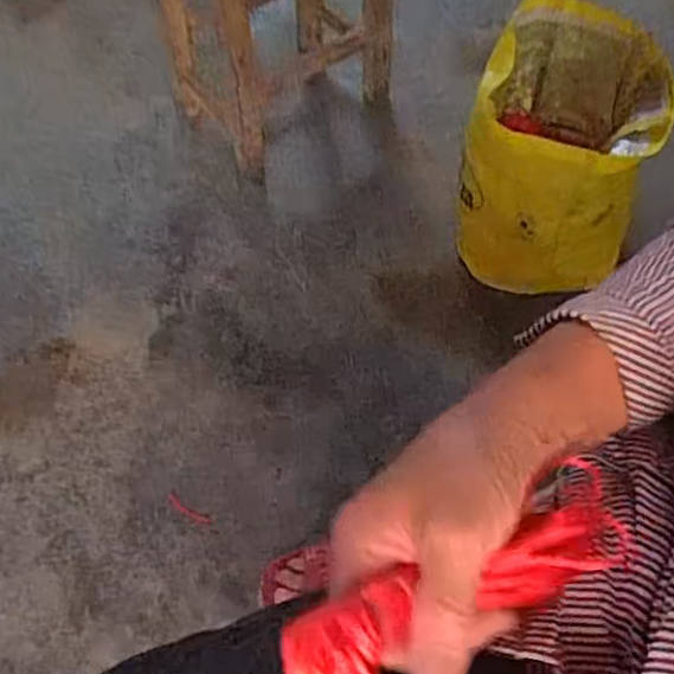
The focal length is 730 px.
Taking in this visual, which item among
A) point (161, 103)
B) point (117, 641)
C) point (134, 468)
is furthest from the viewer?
point (161, 103)

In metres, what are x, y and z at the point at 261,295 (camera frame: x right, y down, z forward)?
(-0.099, -0.052, 0.989)

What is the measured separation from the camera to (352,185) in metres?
1.128

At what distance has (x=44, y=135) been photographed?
1.158 m

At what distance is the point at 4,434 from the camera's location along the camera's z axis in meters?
0.871

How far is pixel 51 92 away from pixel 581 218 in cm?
86.5

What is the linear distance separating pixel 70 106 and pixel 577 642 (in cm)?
117.8

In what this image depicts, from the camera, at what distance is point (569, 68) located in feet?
3.083

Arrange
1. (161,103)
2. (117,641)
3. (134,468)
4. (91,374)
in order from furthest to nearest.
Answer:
(161,103) → (91,374) → (134,468) → (117,641)

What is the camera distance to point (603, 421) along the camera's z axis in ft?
1.147

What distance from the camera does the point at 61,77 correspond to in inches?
47.65

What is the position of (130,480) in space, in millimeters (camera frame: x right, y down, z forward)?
(-230, 164, 822)

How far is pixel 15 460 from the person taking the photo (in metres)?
0.839

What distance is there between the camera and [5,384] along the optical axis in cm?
92.2

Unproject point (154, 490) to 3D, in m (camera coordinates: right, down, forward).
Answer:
(-0.202, 0.174, 0.813)

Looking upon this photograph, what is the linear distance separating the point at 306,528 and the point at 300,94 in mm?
644

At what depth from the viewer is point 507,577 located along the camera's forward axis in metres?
0.297

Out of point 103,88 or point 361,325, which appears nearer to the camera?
point 361,325

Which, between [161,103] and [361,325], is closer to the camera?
[361,325]

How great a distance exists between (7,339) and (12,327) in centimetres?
1.7

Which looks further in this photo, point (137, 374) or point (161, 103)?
point (161, 103)

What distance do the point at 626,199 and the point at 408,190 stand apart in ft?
1.273

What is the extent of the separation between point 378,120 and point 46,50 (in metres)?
0.527
